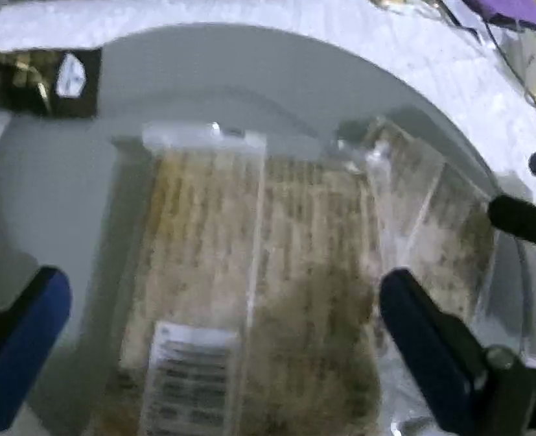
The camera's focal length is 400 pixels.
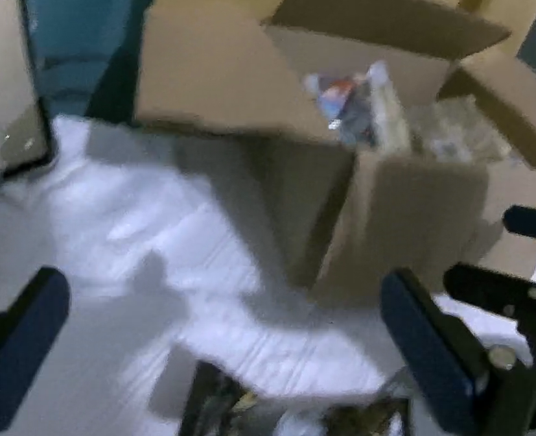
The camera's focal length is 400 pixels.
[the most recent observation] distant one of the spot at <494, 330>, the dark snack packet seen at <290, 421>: The spot at <494, 330>
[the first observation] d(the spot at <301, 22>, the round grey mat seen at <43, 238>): 27.3 cm
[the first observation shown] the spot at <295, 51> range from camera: 27.3 cm
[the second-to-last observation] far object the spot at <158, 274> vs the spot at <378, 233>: The spot at <378, 233>
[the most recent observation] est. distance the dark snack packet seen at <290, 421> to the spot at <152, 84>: 19.8 cm
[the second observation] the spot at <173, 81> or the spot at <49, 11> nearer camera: The spot at <173, 81>
